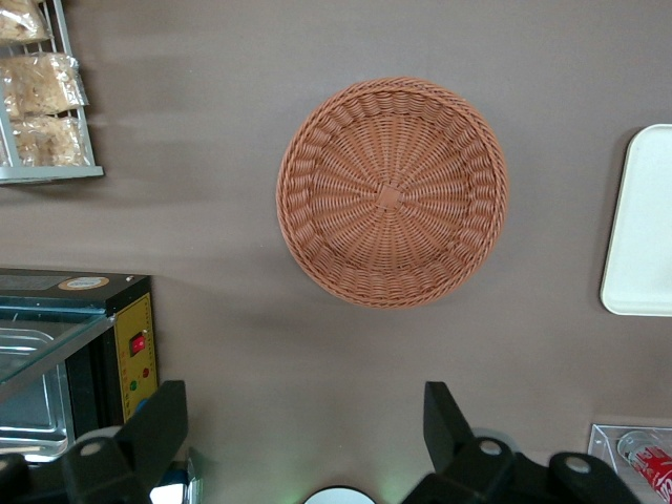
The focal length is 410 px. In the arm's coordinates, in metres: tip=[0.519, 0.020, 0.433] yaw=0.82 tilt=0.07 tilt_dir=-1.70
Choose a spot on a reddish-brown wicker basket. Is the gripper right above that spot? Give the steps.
Reddish-brown wicker basket: at (393, 186)
Where the gripper would land: (344, 234)
Gap right in the image ≈ 0.067 m
Gap up in the image ≈ 0.066 m
Image right, in the arm's axes = (cos(yaw), sin(yaw)) = (cos(0.82), sin(0.82)) = (0.682, 0.731)
Image up, in the arm's axes = (-sin(yaw), cos(yaw)) = (-0.731, 0.682)
Move = gap right · image right + gap up · image up = 0.067 · (0.682, 0.731) + 0.066 · (-0.731, 0.682) = (-0.003, 0.094) m
Goal = tip + move = (0.519, 0.020) + (-0.003, 0.094) = (0.516, 0.114) m
Distance to move = √((-0.003)² + 0.094²) = 0.094 m
Lined up (within 0.02 m)? 0.094 ≥ 0.02, so no
